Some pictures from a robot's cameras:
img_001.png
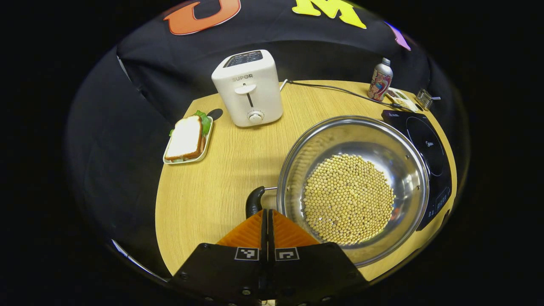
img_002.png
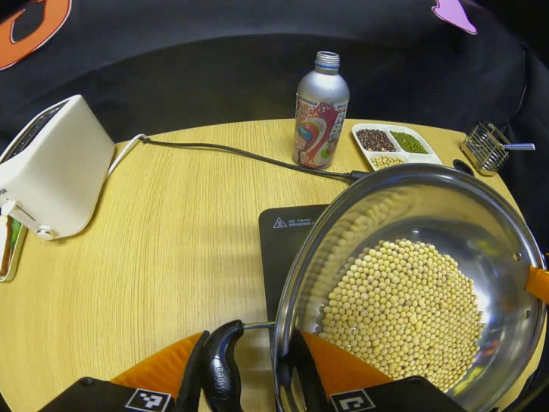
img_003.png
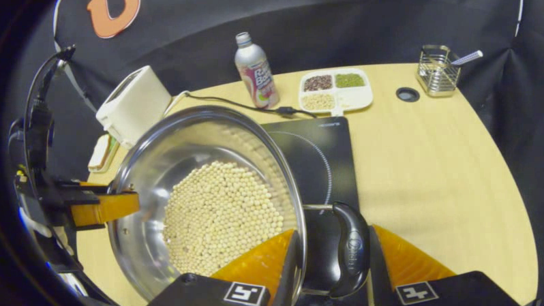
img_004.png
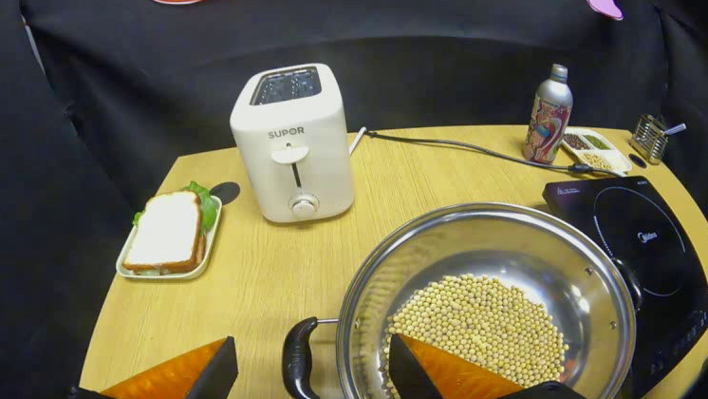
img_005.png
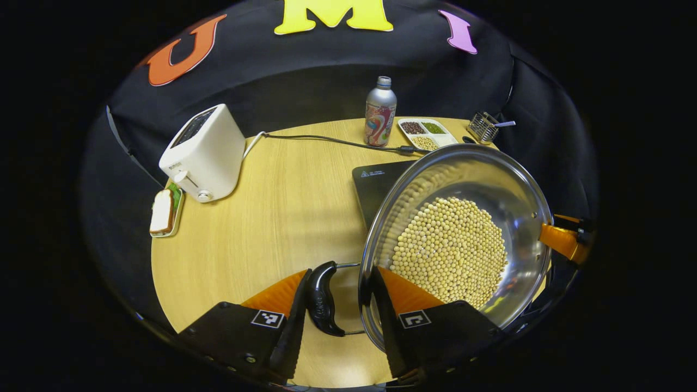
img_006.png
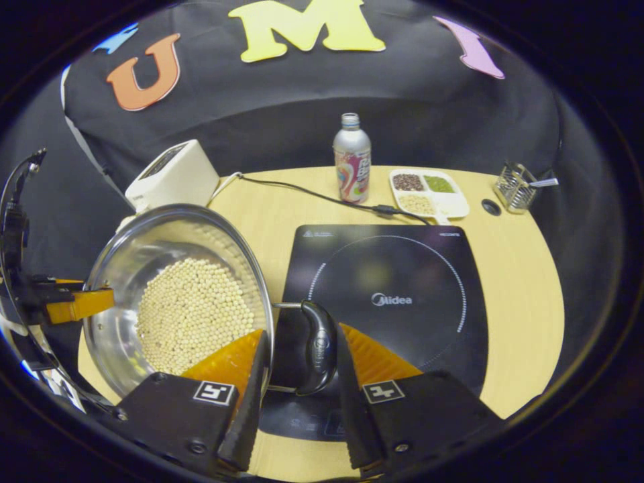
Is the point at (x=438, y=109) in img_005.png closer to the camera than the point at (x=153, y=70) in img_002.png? No.
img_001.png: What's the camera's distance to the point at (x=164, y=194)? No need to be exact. 0.24 m.
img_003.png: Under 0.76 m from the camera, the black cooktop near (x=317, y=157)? Yes.
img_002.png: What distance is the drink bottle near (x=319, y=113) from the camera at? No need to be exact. 0.25 m.
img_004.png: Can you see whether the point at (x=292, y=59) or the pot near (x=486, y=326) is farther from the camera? The point at (x=292, y=59).
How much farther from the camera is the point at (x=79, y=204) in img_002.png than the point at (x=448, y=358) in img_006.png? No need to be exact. 0.08 m.
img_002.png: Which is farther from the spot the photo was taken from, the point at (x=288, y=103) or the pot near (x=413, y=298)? The point at (x=288, y=103).
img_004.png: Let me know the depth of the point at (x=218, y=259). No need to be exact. 0.33 m.
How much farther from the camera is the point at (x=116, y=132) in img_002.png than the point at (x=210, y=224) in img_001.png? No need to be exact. 0.21 m.
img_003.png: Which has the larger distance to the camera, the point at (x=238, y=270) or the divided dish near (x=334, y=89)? The divided dish near (x=334, y=89).
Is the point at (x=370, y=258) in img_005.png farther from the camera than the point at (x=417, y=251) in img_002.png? No.
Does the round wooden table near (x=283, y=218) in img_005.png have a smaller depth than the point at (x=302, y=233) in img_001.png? No.
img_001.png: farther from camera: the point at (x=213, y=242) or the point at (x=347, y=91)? The point at (x=347, y=91).
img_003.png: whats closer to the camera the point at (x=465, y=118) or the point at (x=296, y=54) The point at (x=465, y=118).
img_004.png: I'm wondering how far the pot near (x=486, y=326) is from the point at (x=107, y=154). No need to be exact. 0.77 m.
